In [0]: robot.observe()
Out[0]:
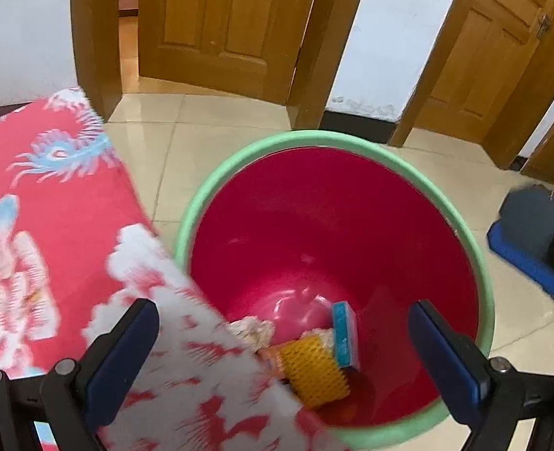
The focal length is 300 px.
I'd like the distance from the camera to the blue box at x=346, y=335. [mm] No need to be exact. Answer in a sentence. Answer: The estimated depth of the blue box at x=346, y=335 from the camera is 361 mm.
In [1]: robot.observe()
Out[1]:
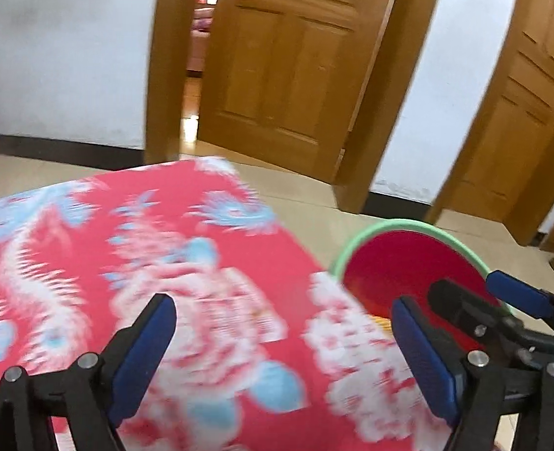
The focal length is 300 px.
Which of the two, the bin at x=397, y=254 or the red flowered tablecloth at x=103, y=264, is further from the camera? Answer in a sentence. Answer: Between the bin at x=397, y=254 and the red flowered tablecloth at x=103, y=264, the one lying at greater depth is the bin.
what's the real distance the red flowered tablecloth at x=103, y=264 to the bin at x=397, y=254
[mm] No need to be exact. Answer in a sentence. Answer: The red flowered tablecloth at x=103, y=264 and the bin at x=397, y=254 sit about 346 mm from each other.
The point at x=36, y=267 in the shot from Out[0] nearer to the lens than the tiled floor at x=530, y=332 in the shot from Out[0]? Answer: yes
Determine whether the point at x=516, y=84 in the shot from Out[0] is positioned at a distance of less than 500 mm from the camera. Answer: no
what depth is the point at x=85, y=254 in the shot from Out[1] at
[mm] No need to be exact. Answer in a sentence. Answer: The camera sees the point at x=85, y=254 in the shot from Out[1] at a depth of 213 mm.
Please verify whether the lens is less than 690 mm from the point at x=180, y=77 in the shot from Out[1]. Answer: no
